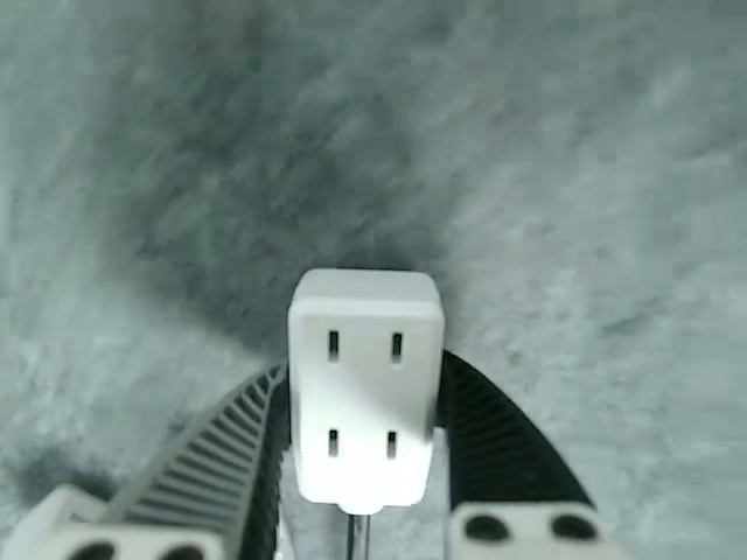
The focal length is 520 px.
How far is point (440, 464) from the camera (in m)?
0.15
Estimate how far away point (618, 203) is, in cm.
12.2
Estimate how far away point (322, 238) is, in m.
0.12
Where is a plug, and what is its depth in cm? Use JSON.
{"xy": [364, 327], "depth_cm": 10.2}
